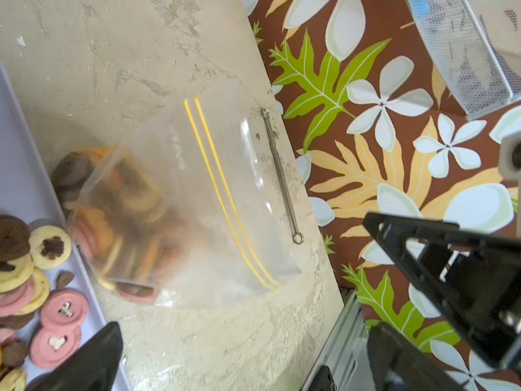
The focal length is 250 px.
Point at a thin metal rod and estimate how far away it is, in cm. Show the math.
Pixel: (298, 237)
Opposite edges: (264, 108), (299, 243)
Size in the image = √((299 − 264)² + (243 − 108)²) = 139 px
Physical size ≈ 24.8 cm
Distance from the camera = focal length × physical size / size in the image = 250 × 24.8 / 139 = 44.6 cm
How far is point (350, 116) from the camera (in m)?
0.52
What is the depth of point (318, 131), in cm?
56.3
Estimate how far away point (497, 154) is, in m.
0.39
